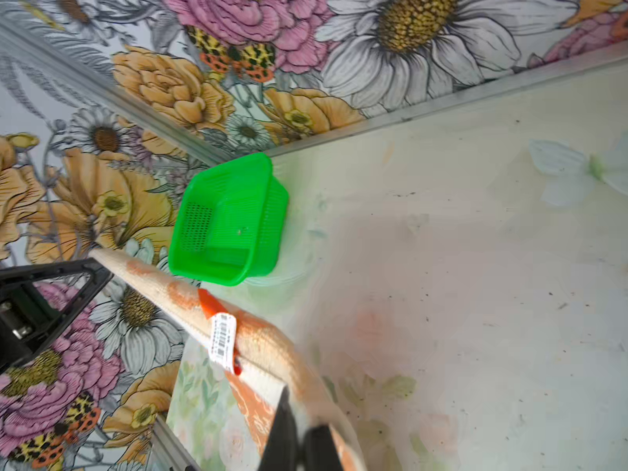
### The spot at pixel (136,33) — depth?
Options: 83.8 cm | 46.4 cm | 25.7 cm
46.4 cm

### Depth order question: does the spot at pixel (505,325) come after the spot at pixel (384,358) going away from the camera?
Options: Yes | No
No

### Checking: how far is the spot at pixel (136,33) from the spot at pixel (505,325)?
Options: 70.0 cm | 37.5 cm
70.0 cm

